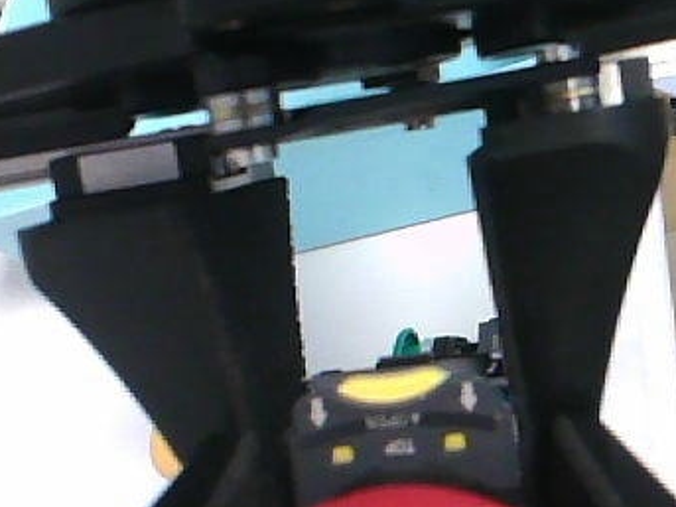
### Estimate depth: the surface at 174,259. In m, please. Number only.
0.122

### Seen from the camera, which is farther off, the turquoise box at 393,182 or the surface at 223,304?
turquoise box at 393,182

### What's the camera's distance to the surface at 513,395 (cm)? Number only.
12.2

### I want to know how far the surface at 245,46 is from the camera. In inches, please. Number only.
4.2

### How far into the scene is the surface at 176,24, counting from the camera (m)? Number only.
0.103

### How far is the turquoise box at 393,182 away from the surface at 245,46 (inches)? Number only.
13.6

